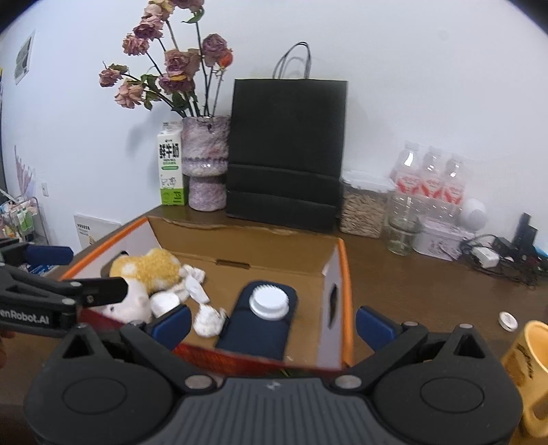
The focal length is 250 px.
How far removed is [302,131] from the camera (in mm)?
476

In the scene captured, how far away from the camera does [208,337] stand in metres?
0.268

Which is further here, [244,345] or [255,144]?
[255,144]

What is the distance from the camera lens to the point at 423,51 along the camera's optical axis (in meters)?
0.387

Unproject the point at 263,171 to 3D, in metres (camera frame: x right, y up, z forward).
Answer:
(-0.023, 0.164, 0.538)

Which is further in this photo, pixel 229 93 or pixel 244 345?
pixel 229 93

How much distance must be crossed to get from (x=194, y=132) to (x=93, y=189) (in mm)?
716

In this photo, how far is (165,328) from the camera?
102 mm

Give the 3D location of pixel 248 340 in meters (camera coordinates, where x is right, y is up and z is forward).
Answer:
(-0.026, -0.093, 0.241)

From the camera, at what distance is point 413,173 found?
49.9 cm

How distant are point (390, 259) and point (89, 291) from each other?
475 millimetres

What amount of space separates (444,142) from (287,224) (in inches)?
17.19

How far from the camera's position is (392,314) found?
323 mm

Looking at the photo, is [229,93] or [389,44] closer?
[389,44]

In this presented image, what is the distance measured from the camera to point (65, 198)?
1005 millimetres

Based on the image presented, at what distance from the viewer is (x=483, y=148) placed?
0.437m

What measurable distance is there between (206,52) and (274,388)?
1.800 ft

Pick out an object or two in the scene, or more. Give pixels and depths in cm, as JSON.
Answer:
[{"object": "wooden desktop", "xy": [411, 274], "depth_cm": 41.3}]
